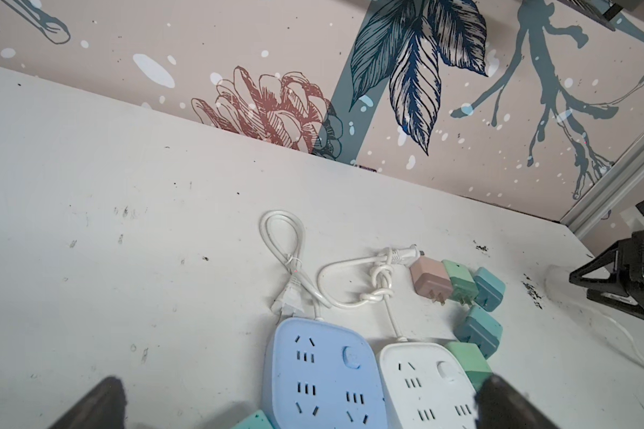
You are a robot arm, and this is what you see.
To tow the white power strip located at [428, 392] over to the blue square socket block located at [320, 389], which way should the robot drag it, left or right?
left
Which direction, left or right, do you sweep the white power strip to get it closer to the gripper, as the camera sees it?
left
